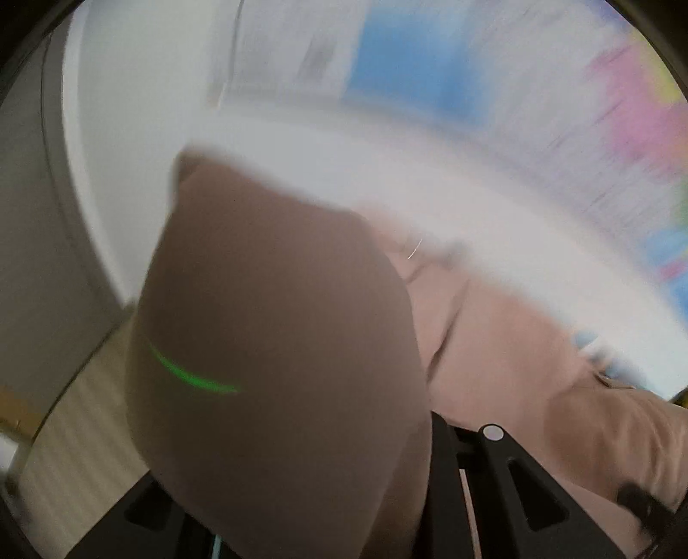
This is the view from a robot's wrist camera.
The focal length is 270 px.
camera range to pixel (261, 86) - 20.0 centimetres
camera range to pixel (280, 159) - 25.3 centimetres
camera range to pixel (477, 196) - 19.6 centimetres
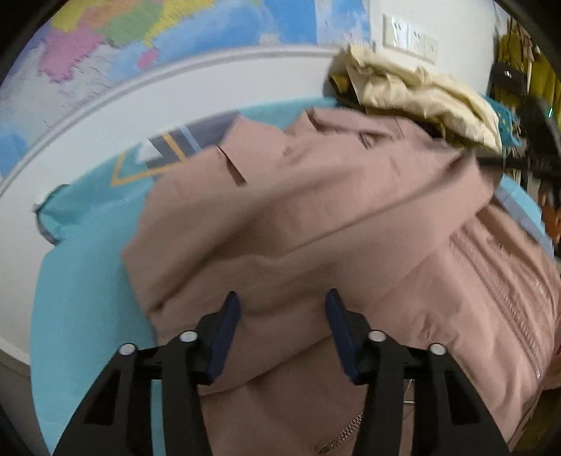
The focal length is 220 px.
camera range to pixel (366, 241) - 13.3 centimetres
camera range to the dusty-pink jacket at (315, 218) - 15.4 centimetres
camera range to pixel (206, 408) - 9.0 centimetres
